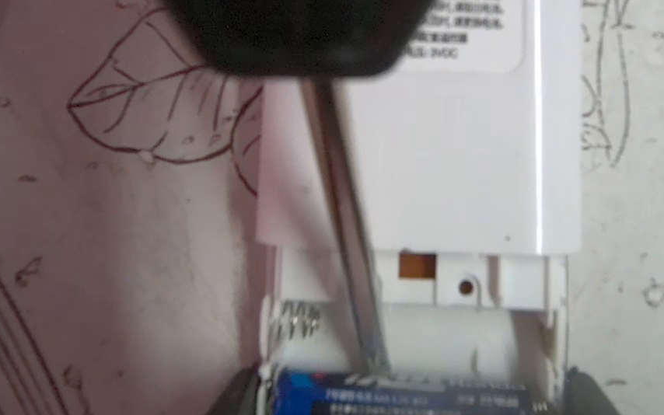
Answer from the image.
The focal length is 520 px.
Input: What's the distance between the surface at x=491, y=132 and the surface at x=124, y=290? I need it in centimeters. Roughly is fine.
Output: The segment joining the surface at x=491, y=132 and the surface at x=124, y=290 has a length of 8 cm.
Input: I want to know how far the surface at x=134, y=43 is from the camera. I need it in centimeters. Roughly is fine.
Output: The z-distance from the camera to the surface at x=134, y=43 is 11 cm.
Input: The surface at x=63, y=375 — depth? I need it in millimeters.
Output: The camera is separated from the surface at x=63, y=375 by 116 mm.
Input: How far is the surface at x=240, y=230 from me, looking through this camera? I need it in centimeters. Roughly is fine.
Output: In camera coordinates, the surface at x=240, y=230 has a depth of 11 cm.
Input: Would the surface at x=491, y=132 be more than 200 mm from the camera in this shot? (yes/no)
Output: No
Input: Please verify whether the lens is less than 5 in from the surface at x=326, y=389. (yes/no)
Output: Yes
